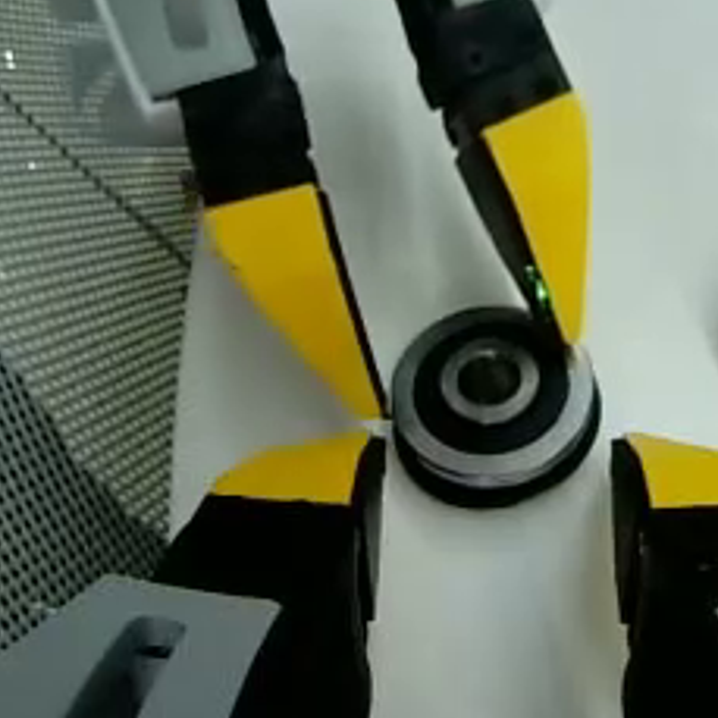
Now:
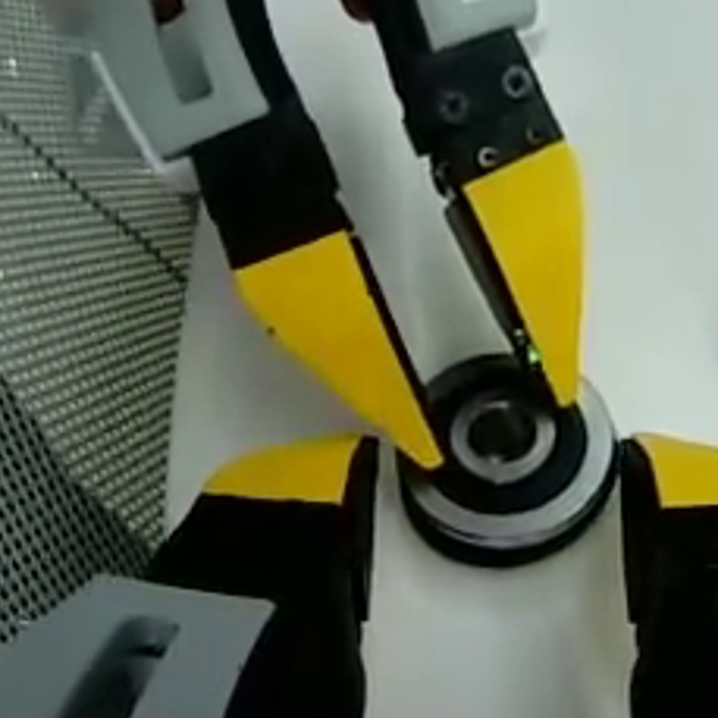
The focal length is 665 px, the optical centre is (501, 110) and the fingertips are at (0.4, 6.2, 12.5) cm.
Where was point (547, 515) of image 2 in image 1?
[530, 455]
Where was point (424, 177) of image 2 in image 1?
[436, 130]
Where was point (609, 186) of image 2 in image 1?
[599, 155]
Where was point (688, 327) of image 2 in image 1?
[669, 288]
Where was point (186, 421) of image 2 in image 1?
[190, 405]
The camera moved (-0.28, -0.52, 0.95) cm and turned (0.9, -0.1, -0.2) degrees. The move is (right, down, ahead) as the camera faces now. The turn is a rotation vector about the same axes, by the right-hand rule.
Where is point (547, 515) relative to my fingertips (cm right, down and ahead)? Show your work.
Same point in image 1: (530, 455)
Lens distortion: too large to triangulate
Depth: about 10.1 cm
Right of the camera: about 0.8 cm
Down from the camera: about 7.1 cm
Offset = (right, down, depth) - fingertips = (0.8, 7.1, 10.1) - (0.4, 6.2, 12.5) = (0.4, 0.9, -2.4) cm
Between the fingers? yes
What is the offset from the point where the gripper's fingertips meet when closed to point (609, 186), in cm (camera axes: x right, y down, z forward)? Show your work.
Same point in image 1: (599, 155)
Lens distortion: too large to triangulate
Depth: about 19.5 cm
Right of the camera = (x - centre x) * depth / focal length = (609 - 501) * 19.5 / 665 = 3.2 cm
Down from the camera = (y - centre y) * depth / focal length = (186 - 110) * 19.5 / 665 = 2.2 cm
Offset = (right, down, depth) - fingertips = (3.2, 2.2, 19.5) - (0.4, 6.2, 12.5) = (2.8, -4.0, 7.0) cm
Between the fingers? no
